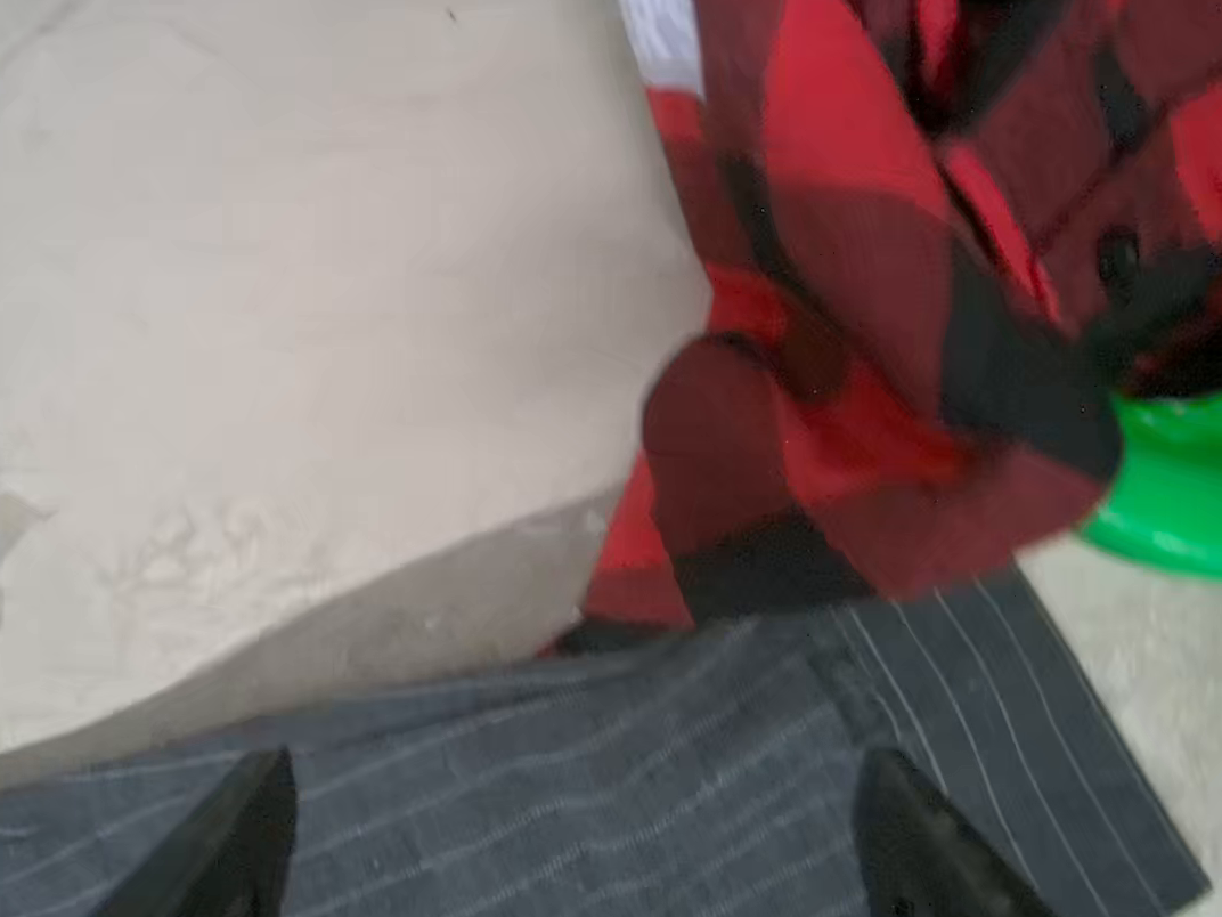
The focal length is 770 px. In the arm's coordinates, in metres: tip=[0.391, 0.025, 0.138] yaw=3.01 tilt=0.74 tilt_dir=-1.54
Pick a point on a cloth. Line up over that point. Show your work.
Cloth: pixel (1175, 79)
Spot straight below the gripper: (632, 687)
Gap right in the picture ≈ 0.121 m
Gap up in the picture ≈ 0.120 m
Picture right, in the arm's axes = (cos(yaw), sin(yaw)) = (cos(3.01), sin(3.01)) = (-0.991, 0.131)
Picture up, in the arm's axes = (-sin(yaw), cos(yaw)) = (-0.131, -0.991)
Move = gap right * picture right + gap up * picture up = 0.121 * (-0.991, 0.131) + 0.120 * (-0.131, -0.991) = (-0.136, -0.103) m
Goal = tip + move = (0.391, 0.025) + (-0.136, -0.103) = (0.255, -0.078) m
Length of the move = sqrt((-0.136)^2 + (-0.103)^2) = 0.171 m
Lined up to begin with (within 0.02 m)? 0.171 >= 0.02, so no
